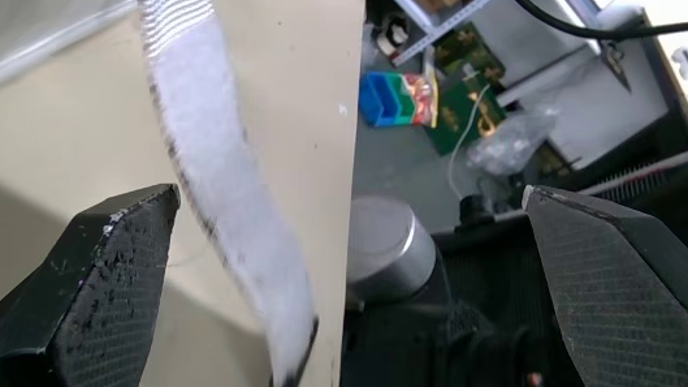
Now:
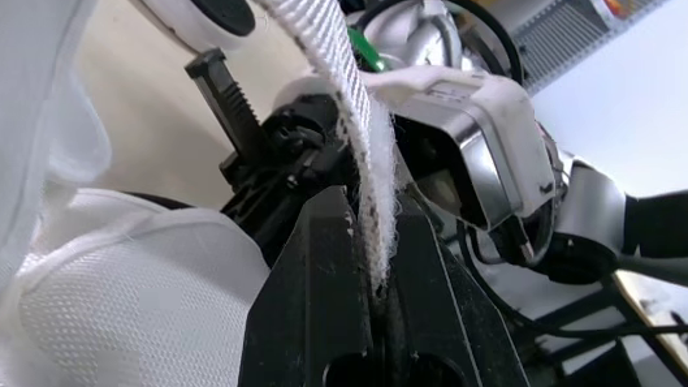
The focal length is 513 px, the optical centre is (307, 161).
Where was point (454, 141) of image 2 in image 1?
out of view
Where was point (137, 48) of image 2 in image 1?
out of view
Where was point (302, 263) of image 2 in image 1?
on the gripper
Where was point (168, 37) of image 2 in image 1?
out of view
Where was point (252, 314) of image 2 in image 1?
on the gripper
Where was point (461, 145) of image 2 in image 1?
out of view
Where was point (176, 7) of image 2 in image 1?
out of view
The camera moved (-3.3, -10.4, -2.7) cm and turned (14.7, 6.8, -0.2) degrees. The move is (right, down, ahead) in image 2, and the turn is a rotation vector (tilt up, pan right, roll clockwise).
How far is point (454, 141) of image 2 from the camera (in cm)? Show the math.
Same point in image 1: out of view, so can't triangulate
Estimated depth ≈ 14.3 cm
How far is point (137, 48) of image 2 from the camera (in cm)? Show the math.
Same point in image 1: out of view, so can't triangulate
Estimated depth ≈ 28.6 cm
